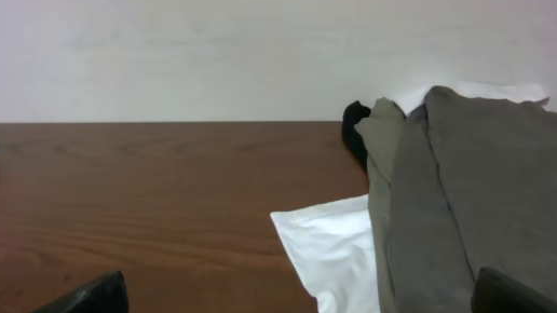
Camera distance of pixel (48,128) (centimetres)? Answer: 66.9 centimetres.
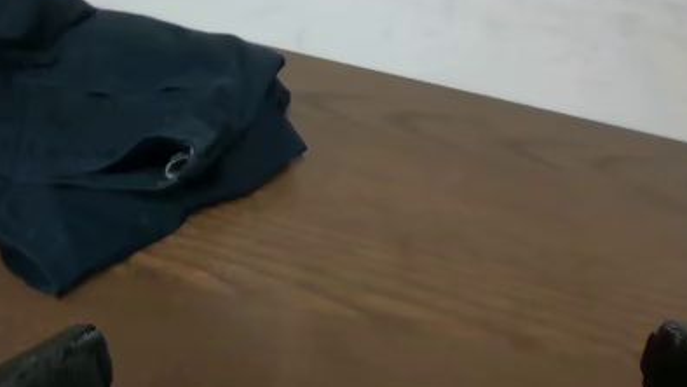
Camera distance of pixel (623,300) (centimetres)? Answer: 38.2 centimetres.
